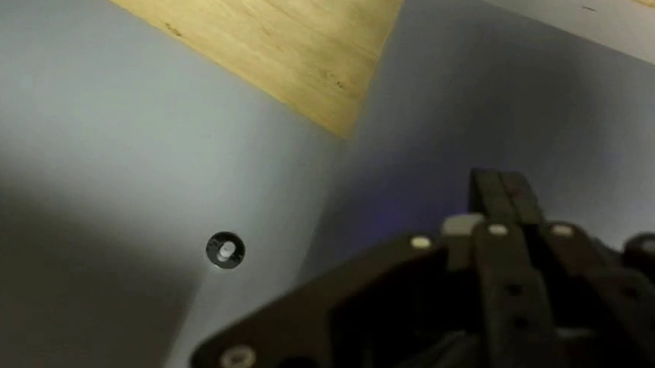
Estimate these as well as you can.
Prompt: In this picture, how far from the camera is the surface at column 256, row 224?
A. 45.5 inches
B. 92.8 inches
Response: A

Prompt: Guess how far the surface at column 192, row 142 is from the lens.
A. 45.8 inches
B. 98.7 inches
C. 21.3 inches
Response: A

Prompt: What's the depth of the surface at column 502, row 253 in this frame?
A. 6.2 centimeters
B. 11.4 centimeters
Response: B

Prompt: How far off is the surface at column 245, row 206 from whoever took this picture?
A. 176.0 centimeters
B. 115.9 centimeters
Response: B

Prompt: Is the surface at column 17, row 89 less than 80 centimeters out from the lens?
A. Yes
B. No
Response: B

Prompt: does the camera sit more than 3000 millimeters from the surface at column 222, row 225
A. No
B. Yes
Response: A

